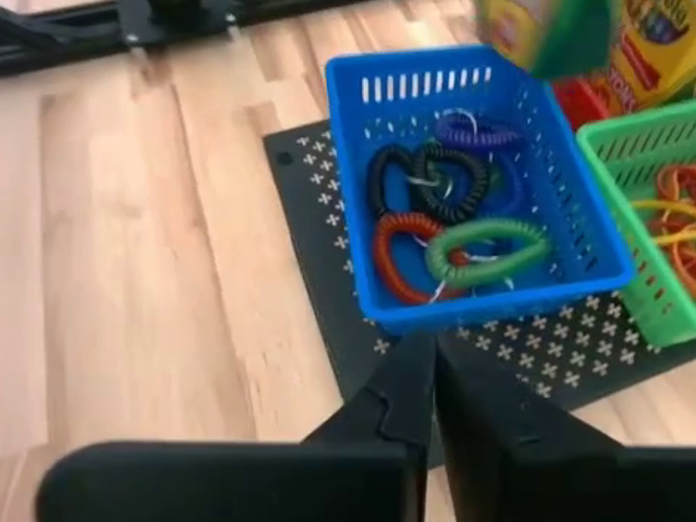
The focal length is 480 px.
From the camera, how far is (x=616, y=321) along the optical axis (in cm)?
23.2

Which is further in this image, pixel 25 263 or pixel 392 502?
pixel 25 263

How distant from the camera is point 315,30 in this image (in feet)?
1.885

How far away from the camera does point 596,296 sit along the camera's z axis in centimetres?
24.0

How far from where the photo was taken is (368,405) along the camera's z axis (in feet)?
0.225

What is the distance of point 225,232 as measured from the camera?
1.438ft

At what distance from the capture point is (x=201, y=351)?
385mm

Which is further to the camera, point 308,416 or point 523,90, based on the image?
point 308,416

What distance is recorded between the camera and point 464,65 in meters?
0.261

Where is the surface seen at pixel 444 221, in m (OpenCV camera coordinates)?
(0.050, -0.020, 0.243)

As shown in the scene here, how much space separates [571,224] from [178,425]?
0.985 ft

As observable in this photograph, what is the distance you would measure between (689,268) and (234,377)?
1.012ft

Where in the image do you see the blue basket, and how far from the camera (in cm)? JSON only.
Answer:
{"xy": [472, 188], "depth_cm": 24.3}

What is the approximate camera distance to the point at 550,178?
0.235 metres

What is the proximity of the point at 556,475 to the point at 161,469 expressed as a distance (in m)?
0.035

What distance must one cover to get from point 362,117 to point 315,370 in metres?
0.195

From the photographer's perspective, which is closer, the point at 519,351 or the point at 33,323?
the point at 519,351

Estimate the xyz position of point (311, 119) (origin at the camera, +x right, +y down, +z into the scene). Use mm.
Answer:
(-37, -147, 503)
